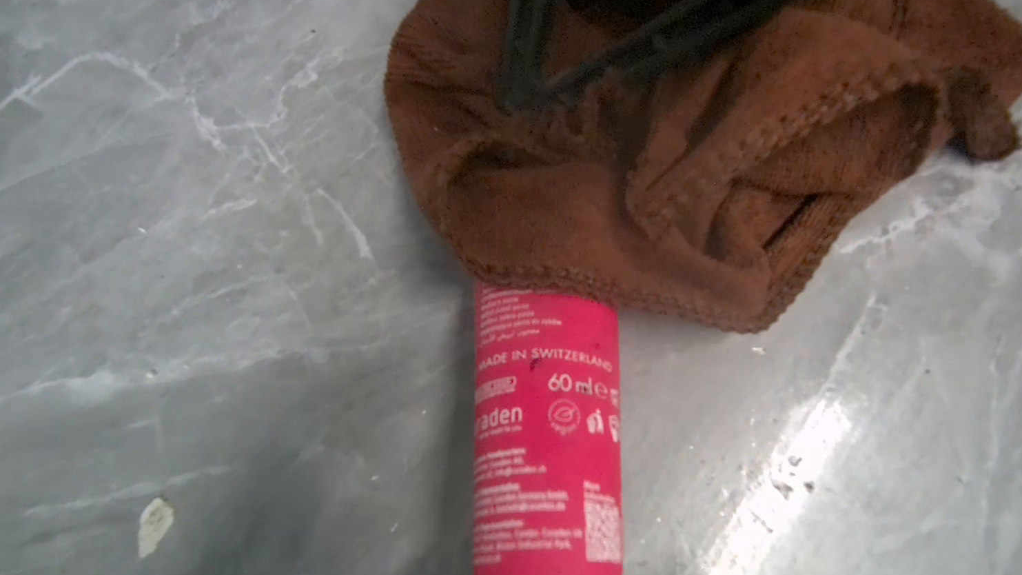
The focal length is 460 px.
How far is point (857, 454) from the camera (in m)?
0.125
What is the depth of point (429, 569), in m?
0.118
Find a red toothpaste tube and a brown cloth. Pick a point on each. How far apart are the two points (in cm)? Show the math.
Red toothpaste tube: pixel (548, 553), depth ≈ 8.5 cm
Brown cloth: pixel (677, 196), depth ≈ 10.7 cm
Offset in the image plane ≈ 7.4 cm
Depth offset = 10.7 - 8.5 = 2.2 cm
Straight-line distance = √(offset in the image plane² + depth offset²) = √(7.4² + 2.2²) = 7.7 cm
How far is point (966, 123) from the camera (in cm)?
13.7
